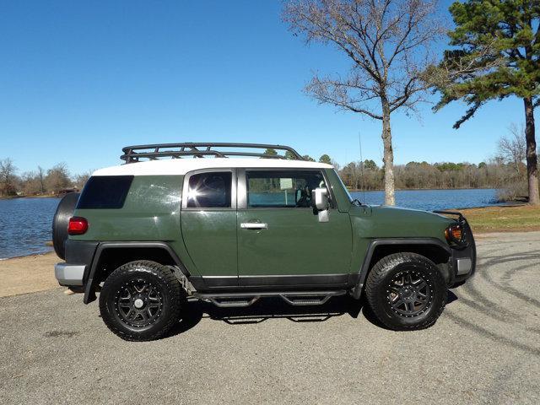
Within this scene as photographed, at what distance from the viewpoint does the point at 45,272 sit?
7.89 meters

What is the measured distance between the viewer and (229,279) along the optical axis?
3.97 m

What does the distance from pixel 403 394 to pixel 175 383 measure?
71.3 inches

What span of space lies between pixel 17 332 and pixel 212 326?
7.43 ft

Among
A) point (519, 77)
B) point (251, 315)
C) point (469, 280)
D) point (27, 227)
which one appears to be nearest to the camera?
point (251, 315)

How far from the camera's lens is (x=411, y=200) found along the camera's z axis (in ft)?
158

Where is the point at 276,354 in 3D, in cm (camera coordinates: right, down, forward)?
(6, 146, 351)

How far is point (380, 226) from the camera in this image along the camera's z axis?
13.2ft

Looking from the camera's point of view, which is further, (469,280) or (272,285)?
(469,280)

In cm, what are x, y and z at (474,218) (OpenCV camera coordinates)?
(876, 70, 1568)

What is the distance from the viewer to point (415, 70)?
1370 centimetres

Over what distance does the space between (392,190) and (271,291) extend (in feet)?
39.5

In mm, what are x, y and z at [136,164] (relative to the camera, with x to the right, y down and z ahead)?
(-1522, -427, 4168)

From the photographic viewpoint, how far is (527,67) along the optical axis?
19312 mm

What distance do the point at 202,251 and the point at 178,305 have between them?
0.62 m

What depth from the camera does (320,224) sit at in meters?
3.97

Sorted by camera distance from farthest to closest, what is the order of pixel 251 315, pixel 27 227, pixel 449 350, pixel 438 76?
pixel 27 227
pixel 438 76
pixel 251 315
pixel 449 350

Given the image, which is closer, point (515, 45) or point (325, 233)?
point (325, 233)

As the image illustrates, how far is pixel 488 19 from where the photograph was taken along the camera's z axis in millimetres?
19234

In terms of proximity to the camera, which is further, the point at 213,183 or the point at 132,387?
the point at 213,183

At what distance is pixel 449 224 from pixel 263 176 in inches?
85.5

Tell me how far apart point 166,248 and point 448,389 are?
9.34 ft

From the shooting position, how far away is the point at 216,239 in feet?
12.8
